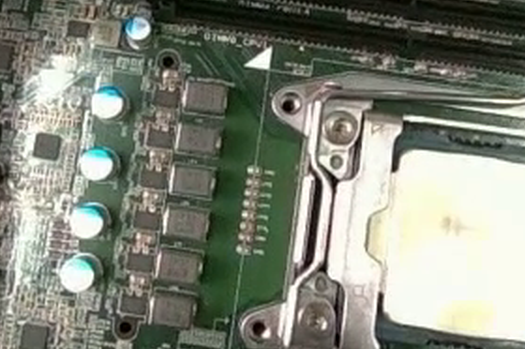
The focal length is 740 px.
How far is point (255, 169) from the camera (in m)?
0.186
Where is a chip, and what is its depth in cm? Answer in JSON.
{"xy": [203, 96], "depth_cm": 18.2}
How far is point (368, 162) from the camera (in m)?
0.180
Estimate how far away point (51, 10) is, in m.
0.192
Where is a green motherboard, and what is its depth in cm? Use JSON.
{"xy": [25, 40], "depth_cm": 19.1}
